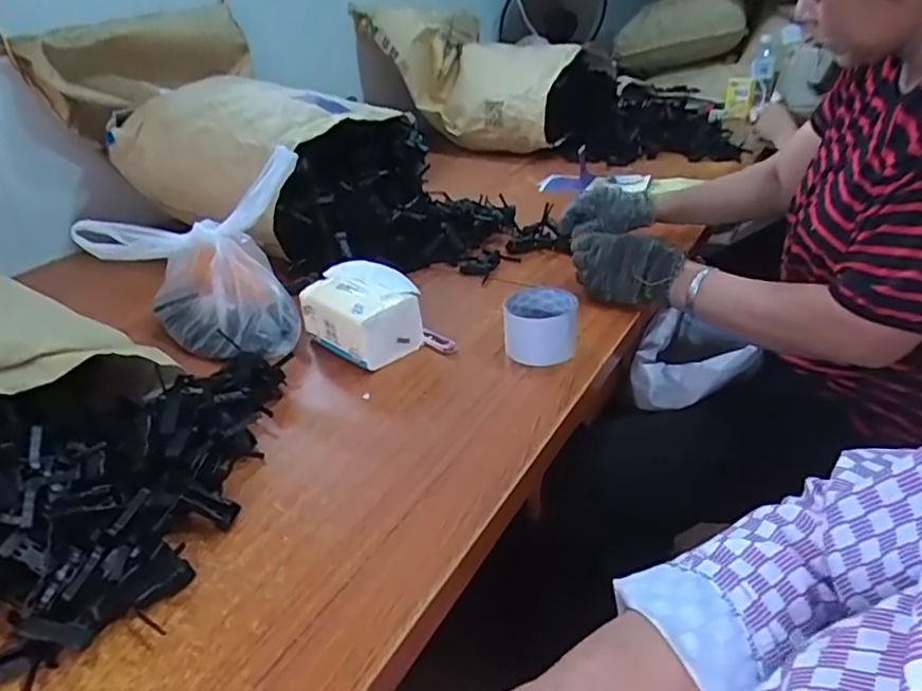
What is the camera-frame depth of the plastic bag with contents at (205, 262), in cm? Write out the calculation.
Edge pixels: (73, 226), (293, 348)
True size across the line of sight: about 32.6 cm
Size in pixels = sqrt((293 - 73)^2 + (348 - 226)^2) = 252 px
Focal length: about 610 px
Depth = focal length * true size / size in pixels = 610 * 32.6 / 252 = 78.9 cm
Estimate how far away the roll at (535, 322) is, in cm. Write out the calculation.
Edge pixels: (540, 287), (540, 367)
True size across the line of sight: about 9.5 cm
Size in pixels = 367 - 287 = 80 px
Depth = focal length * true size / size in pixels = 610 * 9.5 / 80 = 72.4 cm
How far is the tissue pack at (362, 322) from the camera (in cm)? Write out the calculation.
Edge pixels: (301, 315), (421, 315)
True size across the line of sight: about 14.9 cm
Size in pixels = 421 - 301 = 120 px
Depth = focal length * true size / size in pixels = 610 * 14.9 / 120 = 75.7 cm
